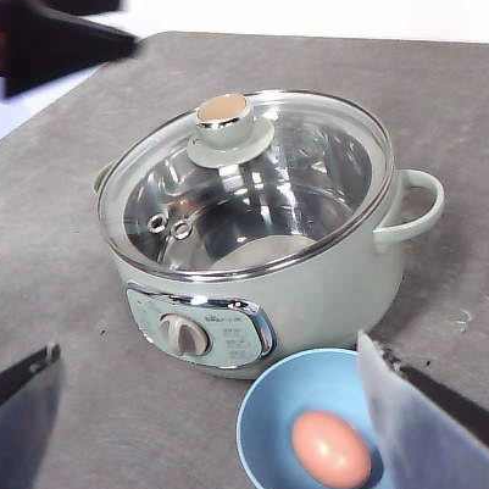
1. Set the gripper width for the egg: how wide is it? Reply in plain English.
Looks like 0.055 m.
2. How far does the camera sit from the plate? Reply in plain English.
0.384 m or so.
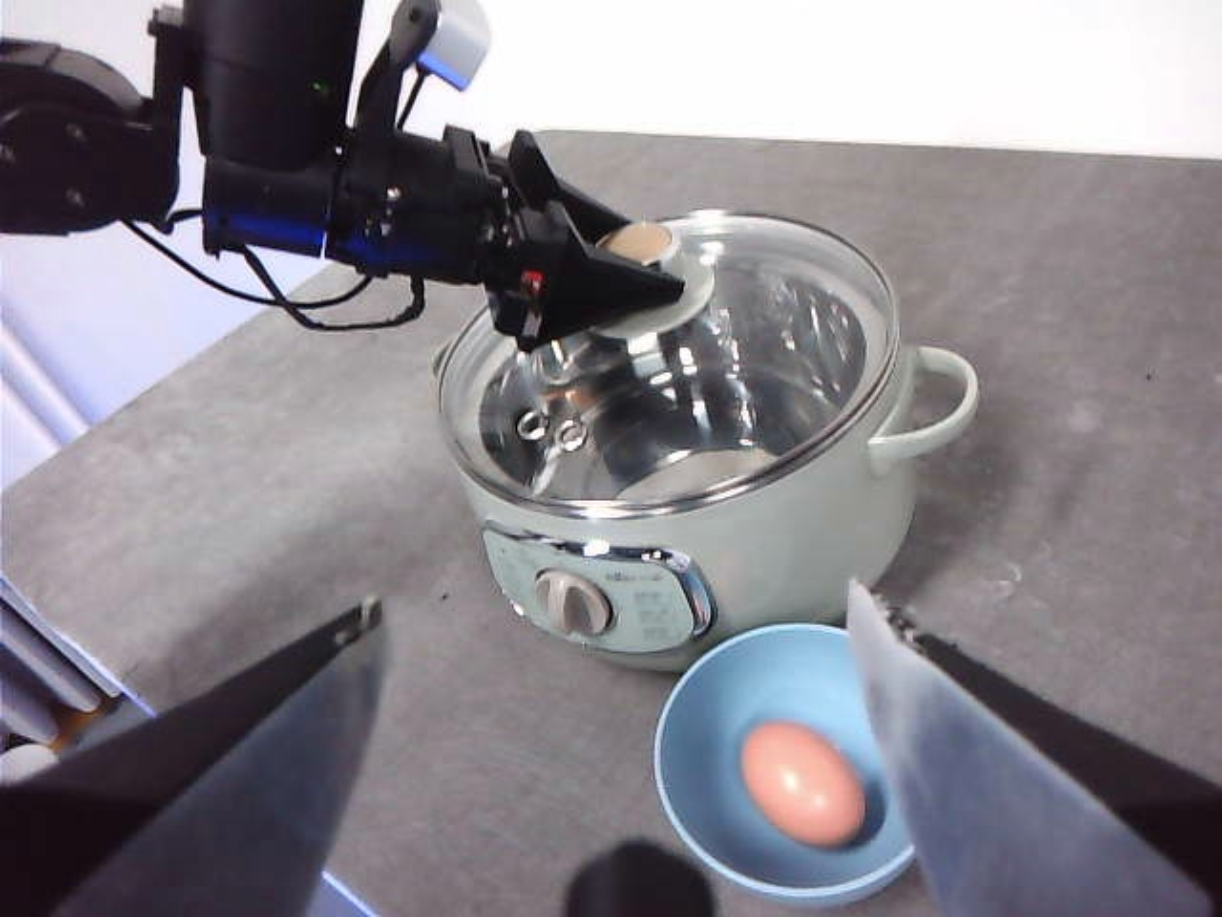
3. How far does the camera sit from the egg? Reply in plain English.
0.356 m or so.
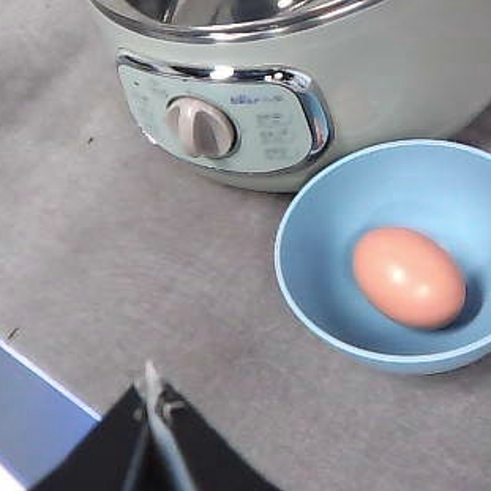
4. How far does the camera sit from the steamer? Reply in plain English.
0.312 m or so.
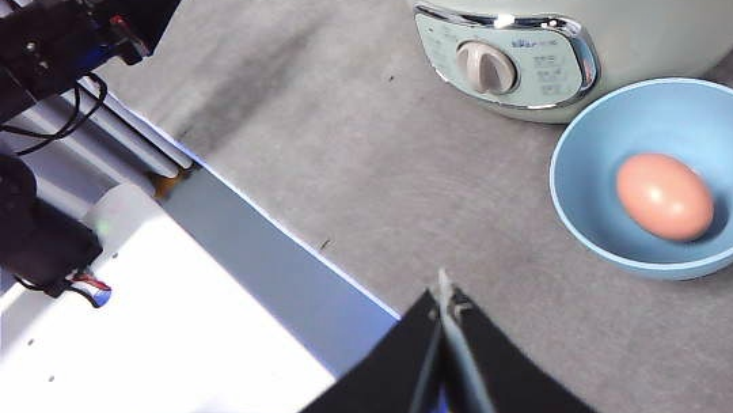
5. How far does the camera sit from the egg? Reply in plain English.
0.333 m or so.
